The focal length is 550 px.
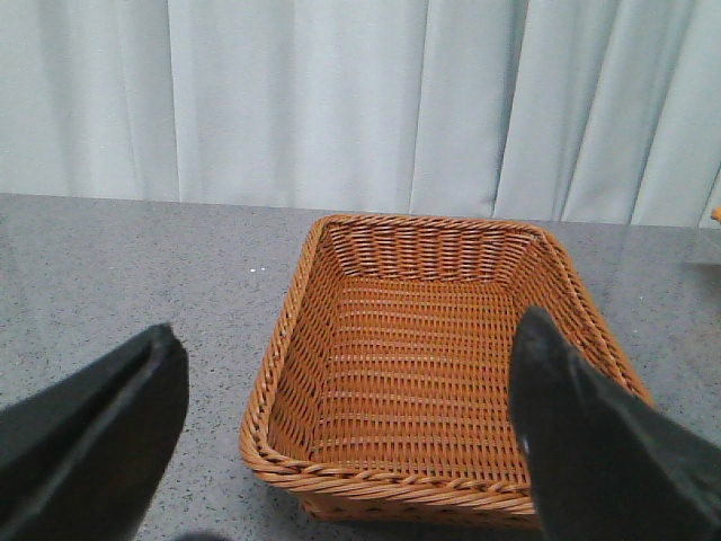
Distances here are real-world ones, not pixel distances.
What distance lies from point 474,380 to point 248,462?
0.209 meters

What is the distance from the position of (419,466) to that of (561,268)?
0.745 ft

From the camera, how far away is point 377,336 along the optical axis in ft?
1.575

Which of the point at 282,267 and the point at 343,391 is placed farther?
the point at 282,267

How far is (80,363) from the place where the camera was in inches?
17.76

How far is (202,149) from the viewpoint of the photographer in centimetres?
72.4

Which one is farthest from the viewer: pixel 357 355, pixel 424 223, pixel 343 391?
pixel 424 223

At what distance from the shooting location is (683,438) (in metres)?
0.071

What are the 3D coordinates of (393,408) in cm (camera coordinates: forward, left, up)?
(40.1, -2.3, -11.8)

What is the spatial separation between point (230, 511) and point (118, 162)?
1.775ft

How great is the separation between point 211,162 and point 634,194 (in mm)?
570

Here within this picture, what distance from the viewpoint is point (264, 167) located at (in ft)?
2.420

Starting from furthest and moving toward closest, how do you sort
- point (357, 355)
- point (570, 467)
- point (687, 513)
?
point (357, 355) > point (570, 467) > point (687, 513)

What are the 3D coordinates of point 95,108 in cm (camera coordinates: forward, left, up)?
(70.4, 33.6, 17.3)

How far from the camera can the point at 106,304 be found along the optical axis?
1.736ft

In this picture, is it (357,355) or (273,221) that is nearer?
(357,355)

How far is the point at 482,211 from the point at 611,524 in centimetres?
69.7

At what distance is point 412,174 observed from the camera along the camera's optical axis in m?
0.731

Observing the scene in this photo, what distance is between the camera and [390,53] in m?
0.659

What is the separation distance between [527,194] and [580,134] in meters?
0.097

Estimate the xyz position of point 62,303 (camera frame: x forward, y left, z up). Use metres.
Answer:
(0.528, 0.283, -0.055)

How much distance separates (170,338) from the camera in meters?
0.095

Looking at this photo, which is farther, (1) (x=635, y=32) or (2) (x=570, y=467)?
(1) (x=635, y=32)
